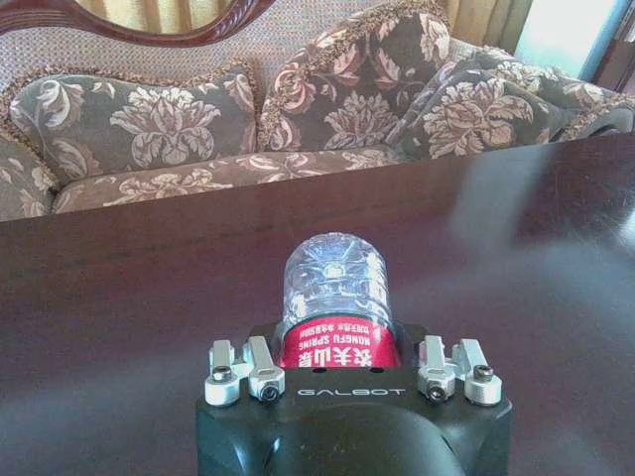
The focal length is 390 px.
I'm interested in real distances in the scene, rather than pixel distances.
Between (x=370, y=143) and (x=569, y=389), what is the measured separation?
1265 mm

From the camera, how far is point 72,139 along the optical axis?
41.78 inches

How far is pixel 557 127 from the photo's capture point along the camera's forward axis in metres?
1.064

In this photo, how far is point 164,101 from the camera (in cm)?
117.5

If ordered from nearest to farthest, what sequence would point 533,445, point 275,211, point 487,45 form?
point 533,445
point 275,211
point 487,45

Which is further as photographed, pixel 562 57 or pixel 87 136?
pixel 562 57

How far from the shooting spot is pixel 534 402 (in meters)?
0.240

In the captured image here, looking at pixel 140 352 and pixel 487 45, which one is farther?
pixel 487 45

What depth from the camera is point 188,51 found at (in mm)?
1313

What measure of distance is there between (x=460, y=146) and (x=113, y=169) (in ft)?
3.315

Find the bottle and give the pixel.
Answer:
[335, 294]

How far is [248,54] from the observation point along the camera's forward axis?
4.489 feet

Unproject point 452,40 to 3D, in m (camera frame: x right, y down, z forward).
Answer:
(0.512, -0.776, 1.480)

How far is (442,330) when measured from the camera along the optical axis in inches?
10.82

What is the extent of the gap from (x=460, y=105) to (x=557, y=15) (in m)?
1.239

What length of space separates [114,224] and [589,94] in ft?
4.229

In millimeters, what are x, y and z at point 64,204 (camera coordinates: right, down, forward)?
(-677, -103, 1035)

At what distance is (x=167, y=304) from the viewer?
28.0 centimetres
